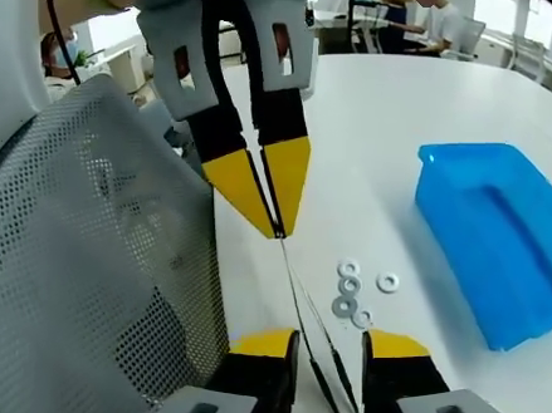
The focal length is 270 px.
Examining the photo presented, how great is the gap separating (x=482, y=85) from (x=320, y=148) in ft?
1.72

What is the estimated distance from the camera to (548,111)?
0.37 meters

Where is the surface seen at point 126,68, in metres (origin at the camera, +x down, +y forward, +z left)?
(-1.959, 3.102, 2.326)

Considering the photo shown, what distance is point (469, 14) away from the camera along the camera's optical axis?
7.273ft

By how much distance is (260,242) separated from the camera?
20.5 cm

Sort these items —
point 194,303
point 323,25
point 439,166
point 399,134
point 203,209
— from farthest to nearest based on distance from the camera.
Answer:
point 323,25 → point 399,134 → point 203,209 → point 194,303 → point 439,166

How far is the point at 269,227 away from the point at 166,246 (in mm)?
113

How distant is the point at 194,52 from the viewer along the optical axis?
97mm

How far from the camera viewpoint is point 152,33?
0.09 metres

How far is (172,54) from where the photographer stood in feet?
0.32

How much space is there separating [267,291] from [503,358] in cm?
17.1

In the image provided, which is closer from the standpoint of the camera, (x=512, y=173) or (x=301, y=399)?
(x=301, y=399)

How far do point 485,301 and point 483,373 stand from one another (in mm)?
49

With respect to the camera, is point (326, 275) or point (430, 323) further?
point (326, 275)

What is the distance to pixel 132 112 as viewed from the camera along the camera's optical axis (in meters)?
0.19

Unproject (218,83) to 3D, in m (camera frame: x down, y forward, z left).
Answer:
(-0.053, 0.107, 0.027)

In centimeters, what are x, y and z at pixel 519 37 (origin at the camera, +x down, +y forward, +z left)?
(-172.9, 135.6, -229.1)

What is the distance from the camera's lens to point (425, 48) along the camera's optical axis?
4.923 ft

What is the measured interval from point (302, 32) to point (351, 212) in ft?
0.50

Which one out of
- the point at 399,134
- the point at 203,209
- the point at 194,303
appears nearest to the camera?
the point at 194,303

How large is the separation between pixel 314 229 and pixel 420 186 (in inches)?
3.84

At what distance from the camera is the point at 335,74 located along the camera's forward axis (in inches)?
18.88
